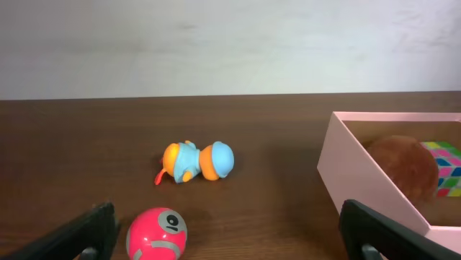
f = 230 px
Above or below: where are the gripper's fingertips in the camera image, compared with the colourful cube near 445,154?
The gripper's fingertips appear below the colourful cube near 445,154 in the camera image.
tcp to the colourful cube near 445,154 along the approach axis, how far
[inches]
The approach depth from the fingertips to the colourful cube near 445,154 is about 8.1 inches.
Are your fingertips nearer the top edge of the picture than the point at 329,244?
Yes.
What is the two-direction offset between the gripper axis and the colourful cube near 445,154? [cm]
The in-plane displacement from the gripper axis to the colourful cube near 445,154 amounts to 30.0 centimeters right and 10.0 centimeters down.
